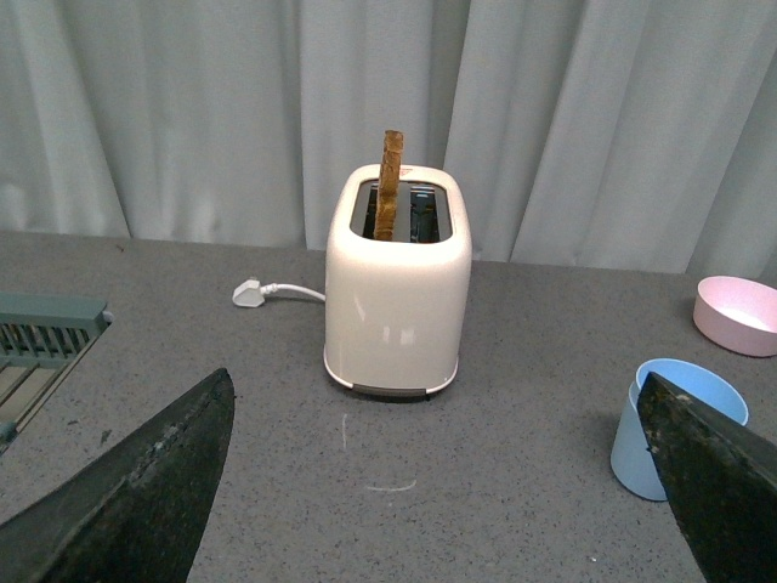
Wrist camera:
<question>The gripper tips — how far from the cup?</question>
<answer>0.368m.</answer>
